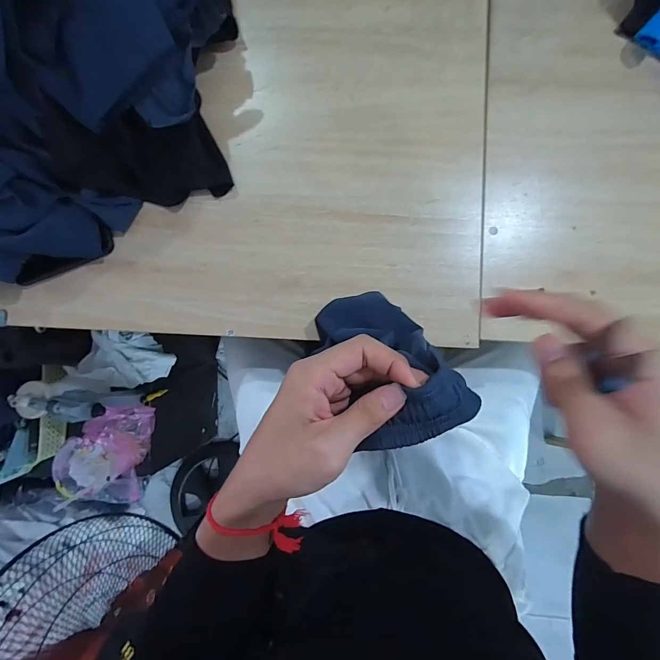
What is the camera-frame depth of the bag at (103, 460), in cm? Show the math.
Edges: (55, 455), (147, 455)
Physical span parallel to the image plane ≈ 19.7 cm
Apparent span = 147 - 55 = 92 px
Focal length ≈ 350 px
Distance = focal length · physical span / apparent span = 350 · 19.7 / 92 = 74.9 cm
